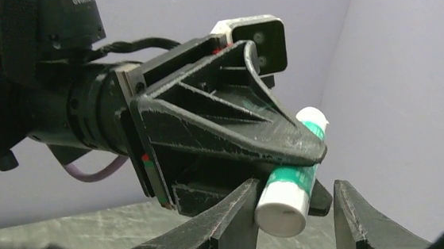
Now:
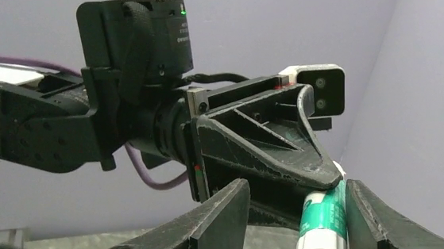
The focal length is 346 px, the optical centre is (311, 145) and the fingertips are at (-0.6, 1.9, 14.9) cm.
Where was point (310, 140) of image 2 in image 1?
[275, 107]
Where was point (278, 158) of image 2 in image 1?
[249, 136]
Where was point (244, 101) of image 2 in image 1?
[185, 70]
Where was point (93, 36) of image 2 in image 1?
out of view
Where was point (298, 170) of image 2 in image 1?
[279, 148]
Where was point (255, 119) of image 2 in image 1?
[205, 91]
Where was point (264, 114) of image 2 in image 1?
[211, 83]
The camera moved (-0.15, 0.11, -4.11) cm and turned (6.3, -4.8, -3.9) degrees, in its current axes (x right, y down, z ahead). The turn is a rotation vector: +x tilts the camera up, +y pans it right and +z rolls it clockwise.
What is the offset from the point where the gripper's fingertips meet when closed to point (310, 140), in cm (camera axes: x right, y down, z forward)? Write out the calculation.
Match in image 1: (275, 107)
Lens distortion: small
Corrected for the turn = (275, 107) rotated by (-6.3, 4.8, 3.9) degrees = (306, 144)
Shift in x = 306 − 310 = -4 px, too small to triangulate
Depth ≈ 19.2 cm
Right of the camera = (x − centre x) × depth / focal length = (310 − 311) × 19.2 / 346 = -0.1 cm
Down from the camera = (y − centre y) × depth / focal length = (140 − 145) × 19.2 / 346 = -0.3 cm
From the fingertips = (right, down, depth) − fingertips = (-0.1, -0.3, 19.2) − (-0.6, 1.9, 14.9) = (0.5, -2.2, 4.3) cm
If I closed now, would that point be between the fingertips? no
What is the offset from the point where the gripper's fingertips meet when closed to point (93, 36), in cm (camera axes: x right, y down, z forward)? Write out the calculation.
Match in image 1: out of view, so can't triangulate
Depth ≈ 23.6 cm
Right of the camera ≈ -15.1 cm
Down from the camera ≈ -7.5 cm
From the fingertips = (right, down, depth) − fingertips = (-15.1, -7.5, 23.6) − (-0.6, 1.9, 14.9) = (-14.5, -9.4, 8.7) cm
If I closed now, would that point be between the fingertips? no
